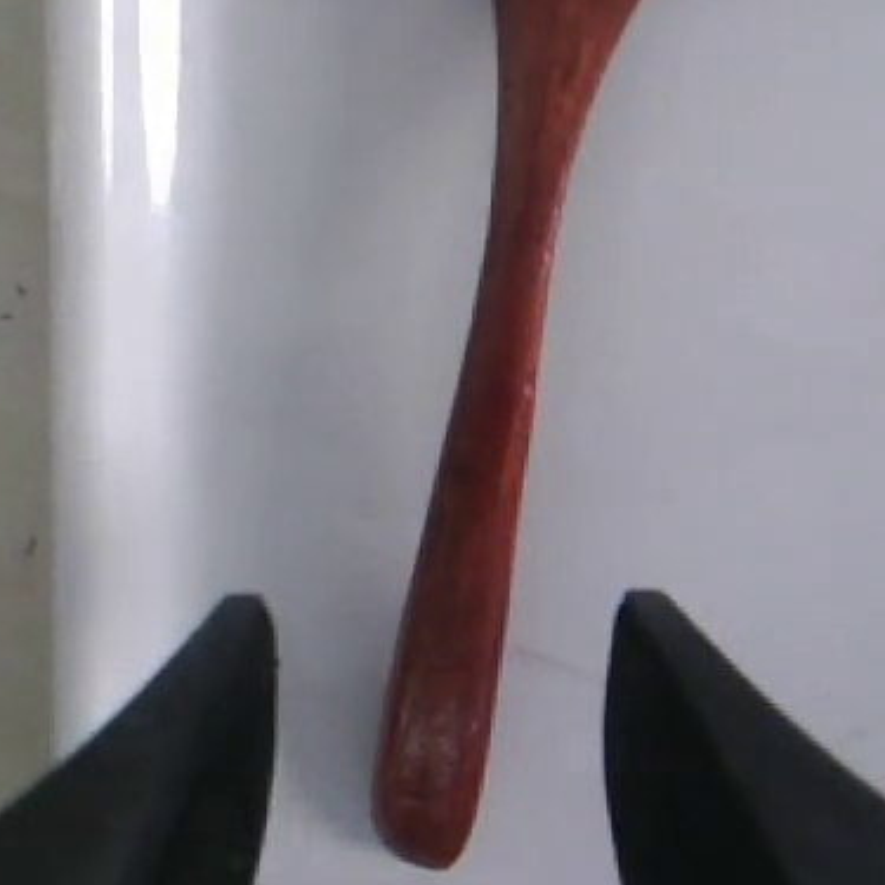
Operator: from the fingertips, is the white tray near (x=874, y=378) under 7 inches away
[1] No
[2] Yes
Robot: [2] Yes
